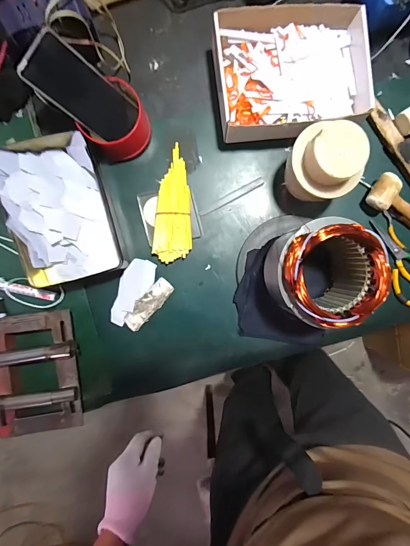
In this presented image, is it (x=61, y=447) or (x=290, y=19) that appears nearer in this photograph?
(x=290, y=19)

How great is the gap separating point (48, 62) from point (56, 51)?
20 millimetres

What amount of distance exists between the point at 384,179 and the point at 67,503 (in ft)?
5.930

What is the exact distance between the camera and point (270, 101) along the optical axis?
53.1 cm

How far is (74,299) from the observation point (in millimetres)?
568

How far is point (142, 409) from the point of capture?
1311mm

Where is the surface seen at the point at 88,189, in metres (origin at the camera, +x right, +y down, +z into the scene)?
(-0.186, -0.135, 0.544)

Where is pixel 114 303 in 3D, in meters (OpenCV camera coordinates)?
(-0.153, 0.054, 0.574)

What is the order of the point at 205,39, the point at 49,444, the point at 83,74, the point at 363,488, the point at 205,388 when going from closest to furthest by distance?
1. the point at 363,488
2. the point at 83,74
3. the point at 205,39
4. the point at 205,388
5. the point at 49,444

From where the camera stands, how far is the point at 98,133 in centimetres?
52.9

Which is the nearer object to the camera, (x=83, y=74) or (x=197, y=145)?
(x=83, y=74)

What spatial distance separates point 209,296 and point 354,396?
14.94 inches

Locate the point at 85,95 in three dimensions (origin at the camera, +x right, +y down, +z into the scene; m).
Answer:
(-0.176, -0.267, 0.505)

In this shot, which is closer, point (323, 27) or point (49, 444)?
point (323, 27)

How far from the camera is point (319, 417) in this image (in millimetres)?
600

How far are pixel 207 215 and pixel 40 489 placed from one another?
5.149 feet

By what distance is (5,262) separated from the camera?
578 mm

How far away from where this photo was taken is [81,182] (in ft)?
1.782

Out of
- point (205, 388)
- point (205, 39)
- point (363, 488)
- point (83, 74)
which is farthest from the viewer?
point (205, 388)

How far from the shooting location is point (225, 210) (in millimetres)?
576

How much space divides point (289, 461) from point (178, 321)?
28.9 cm

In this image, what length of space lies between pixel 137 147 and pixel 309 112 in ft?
0.982

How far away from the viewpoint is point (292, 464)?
387mm
